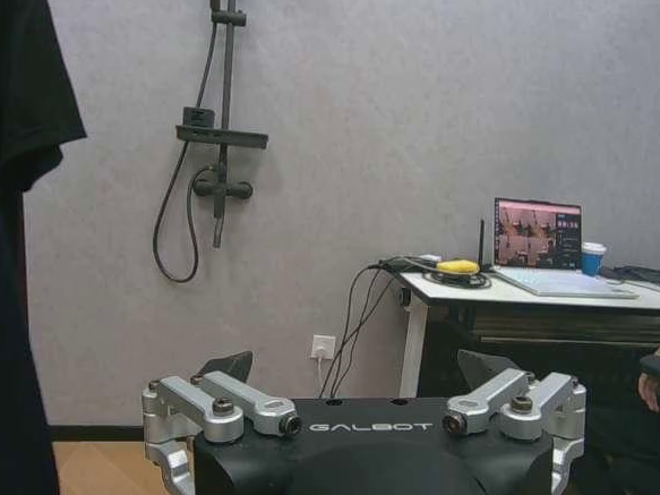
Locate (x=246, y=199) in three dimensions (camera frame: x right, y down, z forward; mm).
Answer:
(-282, -160, 1513)

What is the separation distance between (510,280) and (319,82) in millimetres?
878

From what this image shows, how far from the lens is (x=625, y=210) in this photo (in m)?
1.71

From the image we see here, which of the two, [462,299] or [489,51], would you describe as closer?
[462,299]

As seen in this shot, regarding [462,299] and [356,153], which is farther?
[356,153]

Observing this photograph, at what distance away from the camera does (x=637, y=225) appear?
172.5cm

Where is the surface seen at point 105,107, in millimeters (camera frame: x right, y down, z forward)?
(-704, -441, 1407)

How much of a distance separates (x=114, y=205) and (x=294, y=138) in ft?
2.06

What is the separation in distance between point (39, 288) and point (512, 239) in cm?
156.3

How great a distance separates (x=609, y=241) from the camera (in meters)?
1.72

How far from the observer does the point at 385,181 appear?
1.57 m

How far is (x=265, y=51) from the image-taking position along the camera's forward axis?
1.45 metres

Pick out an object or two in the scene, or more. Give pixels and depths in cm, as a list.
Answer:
- short sleeve (9, 103): 45.4 cm

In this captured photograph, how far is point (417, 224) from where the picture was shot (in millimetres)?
1607

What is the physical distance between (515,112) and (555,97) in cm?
15.9

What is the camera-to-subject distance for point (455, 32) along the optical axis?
59.67 inches

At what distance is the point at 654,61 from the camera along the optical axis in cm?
162.7
